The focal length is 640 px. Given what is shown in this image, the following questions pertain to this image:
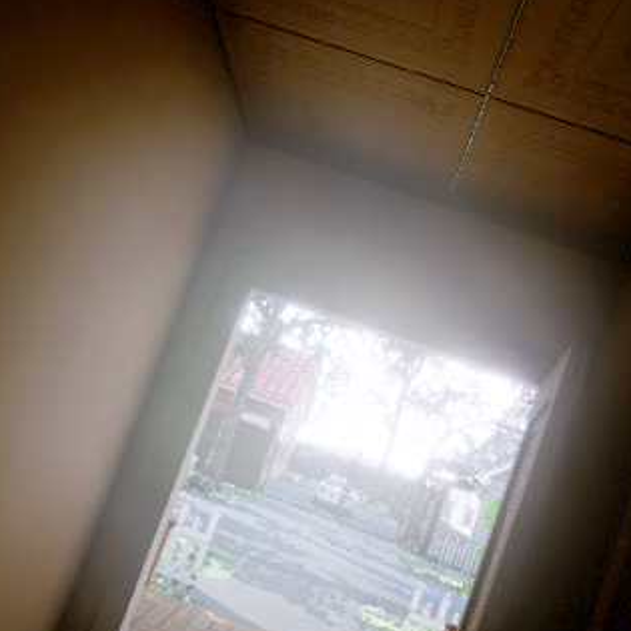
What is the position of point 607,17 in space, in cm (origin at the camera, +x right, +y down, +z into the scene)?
(77, -76, 178)

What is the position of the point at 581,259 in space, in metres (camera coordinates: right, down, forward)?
(1.26, -0.25, 3.06)

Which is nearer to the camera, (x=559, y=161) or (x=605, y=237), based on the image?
(x=559, y=161)

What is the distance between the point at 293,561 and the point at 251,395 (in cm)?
1565

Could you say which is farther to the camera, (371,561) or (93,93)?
(371,561)

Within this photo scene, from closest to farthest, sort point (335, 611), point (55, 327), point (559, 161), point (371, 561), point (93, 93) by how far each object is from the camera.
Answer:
point (93, 93)
point (55, 327)
point (559, 161)
point (335, 611)
point (371, 561)

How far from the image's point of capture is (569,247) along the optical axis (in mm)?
3076

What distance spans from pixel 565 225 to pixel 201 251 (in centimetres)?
166

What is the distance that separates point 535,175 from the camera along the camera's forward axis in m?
2.63

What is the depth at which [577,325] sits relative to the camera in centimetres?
299

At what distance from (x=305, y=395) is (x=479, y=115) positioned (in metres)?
33.0

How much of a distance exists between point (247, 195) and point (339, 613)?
870 cm

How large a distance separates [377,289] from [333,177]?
1.94 feet

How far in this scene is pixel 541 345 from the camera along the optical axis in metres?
2.98

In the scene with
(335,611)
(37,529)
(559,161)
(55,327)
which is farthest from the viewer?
(335,611)

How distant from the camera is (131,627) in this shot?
12.9 feet

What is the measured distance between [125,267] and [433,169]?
54.8 inches

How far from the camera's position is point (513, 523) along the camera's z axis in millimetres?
1939

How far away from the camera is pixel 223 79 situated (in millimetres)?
2714

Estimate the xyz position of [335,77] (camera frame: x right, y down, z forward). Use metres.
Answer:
(0.08, -0.86, 2.52)

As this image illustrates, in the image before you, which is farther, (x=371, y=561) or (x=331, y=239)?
(x=371, y=561)

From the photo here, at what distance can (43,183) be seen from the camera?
1725 millimetres

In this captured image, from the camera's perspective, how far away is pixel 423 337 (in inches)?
118
